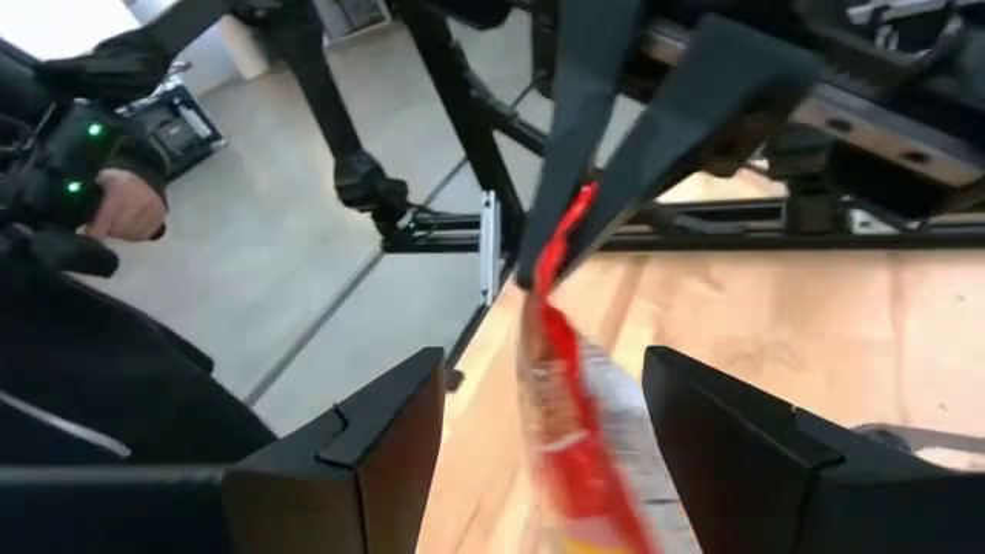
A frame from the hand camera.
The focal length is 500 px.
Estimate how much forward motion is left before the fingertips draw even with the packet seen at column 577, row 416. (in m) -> 0.007 m
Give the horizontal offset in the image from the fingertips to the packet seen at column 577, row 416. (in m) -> 0.010 m to the right
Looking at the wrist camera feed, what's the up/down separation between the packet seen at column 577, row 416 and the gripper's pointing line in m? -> 0.019 m down
